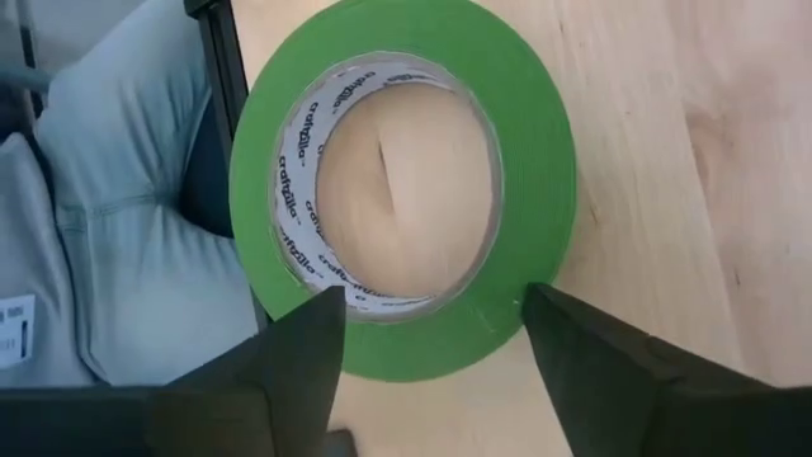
Operator: gripper pushed 2 cm where it points... still short of the green tape roll at pixel (371,45)? True or false?
Robot: True.
Operator: From the hand camera, give the green tape roll at pixel (371,45)'s vertical offset from the gripper centerline. I need it in centimetres.
Robot: Target offset 6.5 cm up.
Operator: From the jaws, how far left or right is the green tape roll at pixel (371,45) in centimetres?
Robot: 2.0 cm to the left.
